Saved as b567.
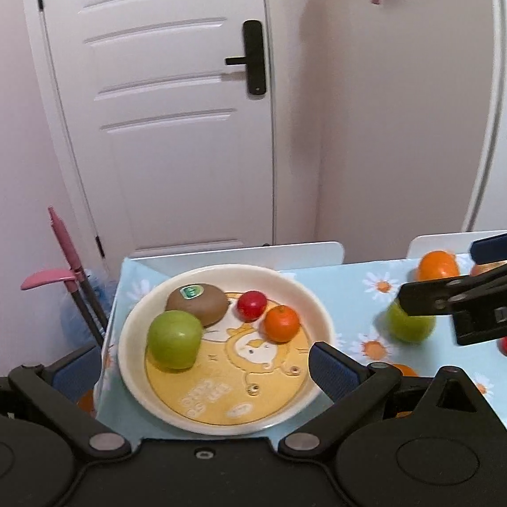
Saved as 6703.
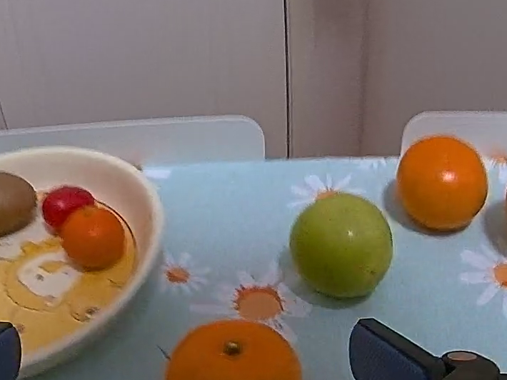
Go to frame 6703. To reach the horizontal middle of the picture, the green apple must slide left.
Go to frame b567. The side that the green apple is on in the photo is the left.
